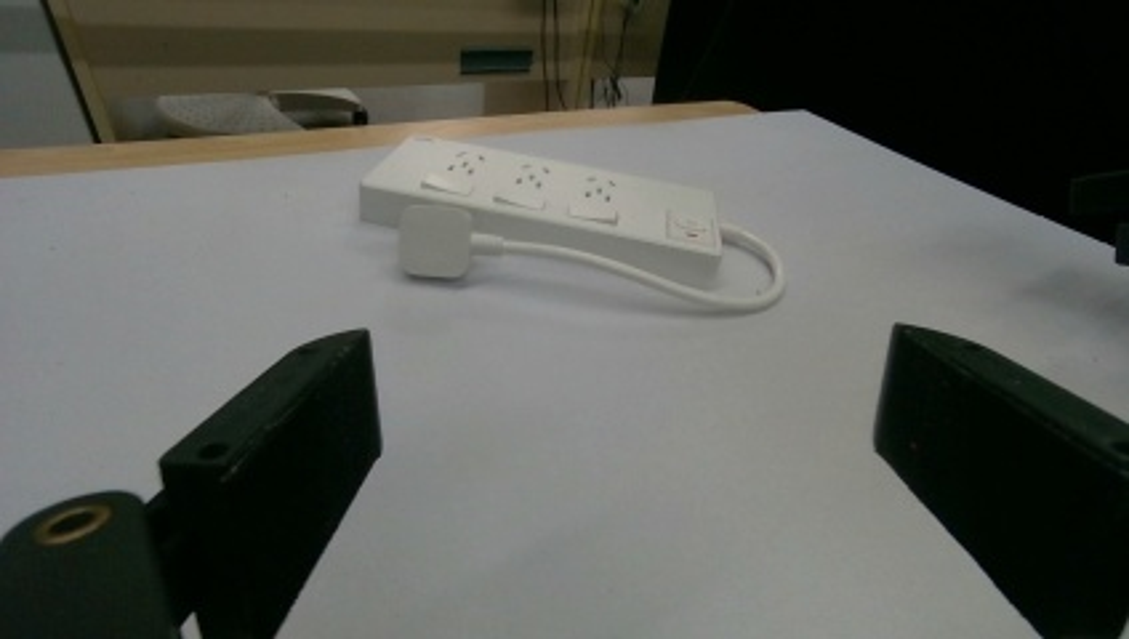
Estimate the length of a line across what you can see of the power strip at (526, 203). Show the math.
True size ~ 21.0 cm
Edges: (371, 173), (721, 242)
Size in pixels = sqrt((721 - 371)**2 + (242 - 173)**2) = 357 px
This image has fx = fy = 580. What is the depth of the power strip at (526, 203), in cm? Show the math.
Depth = focal length * true size / size in pixels = 580 * 21.0 / 357 = 34.1 cm
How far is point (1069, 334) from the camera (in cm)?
35.5
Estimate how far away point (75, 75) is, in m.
1.126
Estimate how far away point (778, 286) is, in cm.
33.9
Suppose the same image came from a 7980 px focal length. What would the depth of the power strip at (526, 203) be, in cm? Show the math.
Depth = focal length * true size / size in pixels = 7980 * 21.0 / 357 = 469.4 cm
